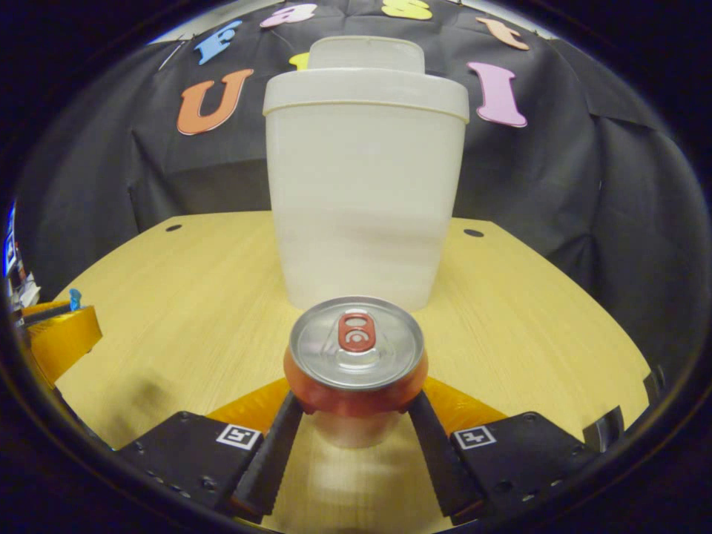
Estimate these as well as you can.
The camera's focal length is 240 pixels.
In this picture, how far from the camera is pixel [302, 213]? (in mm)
213
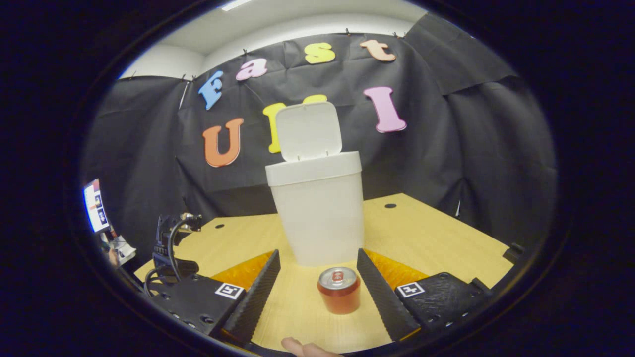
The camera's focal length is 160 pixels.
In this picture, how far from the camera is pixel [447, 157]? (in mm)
645
